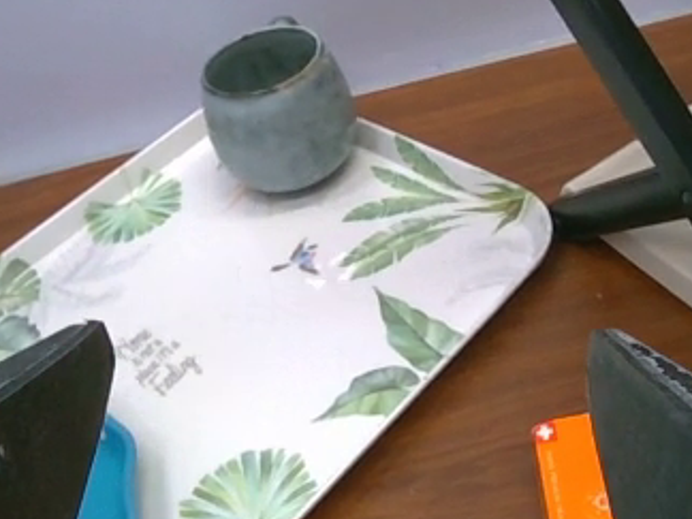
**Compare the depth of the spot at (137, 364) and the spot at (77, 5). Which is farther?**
The spot at (77, 5)

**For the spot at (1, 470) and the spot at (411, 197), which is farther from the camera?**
The spot at (411, 197)

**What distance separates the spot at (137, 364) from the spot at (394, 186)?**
191 mm

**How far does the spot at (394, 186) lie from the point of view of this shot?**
538 mm

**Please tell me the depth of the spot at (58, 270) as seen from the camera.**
565 mm

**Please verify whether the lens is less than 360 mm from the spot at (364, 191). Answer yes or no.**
No

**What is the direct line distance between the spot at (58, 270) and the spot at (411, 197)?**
240 mm

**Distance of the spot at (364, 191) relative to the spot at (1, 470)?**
441 mm

